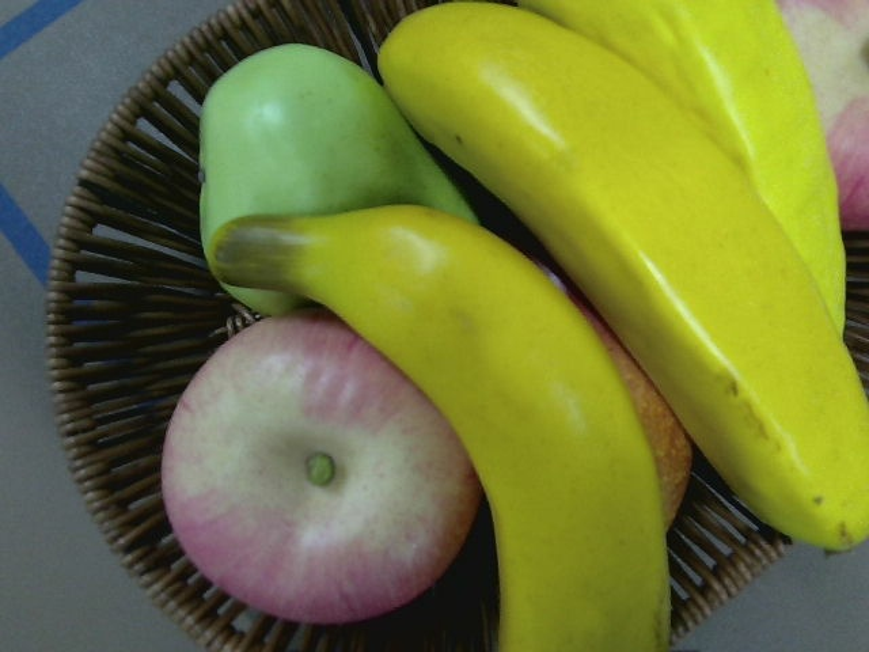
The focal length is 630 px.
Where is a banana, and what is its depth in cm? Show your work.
Pixel: (646, 213)
Edge pixels: (599, 310), (747, 179)
Size in the image = sqrt((747 - 599)**2 + (310 - 179)**2) = 198 px
Physical size ~ 4.2 cm
Distance = focal length * physical size / size in the image = 630 * 4.2 / 198 = 13.4 cm
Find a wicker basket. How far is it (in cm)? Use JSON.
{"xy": [137, 309], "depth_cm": 19.9}
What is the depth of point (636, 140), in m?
0.13
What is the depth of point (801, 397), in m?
0.14
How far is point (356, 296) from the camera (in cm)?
13.6
